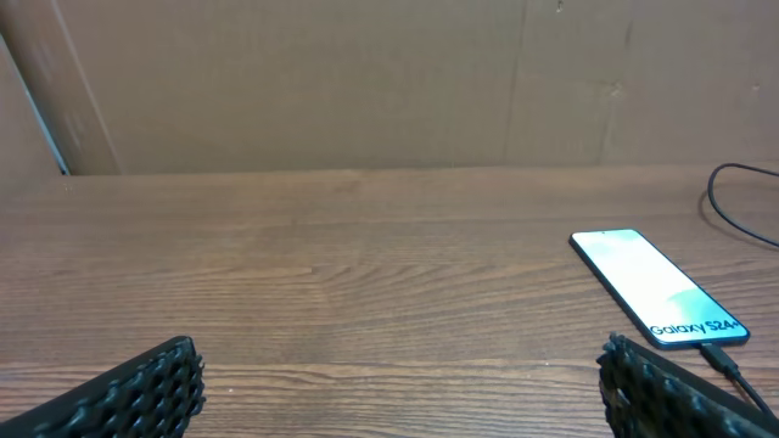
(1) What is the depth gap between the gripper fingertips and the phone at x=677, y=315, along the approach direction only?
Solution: About 7.2 inches
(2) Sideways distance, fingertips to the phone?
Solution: 9.2 inches to the right
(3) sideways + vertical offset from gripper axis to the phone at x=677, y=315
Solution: 9.2 inches to the right and 5.5 inches down
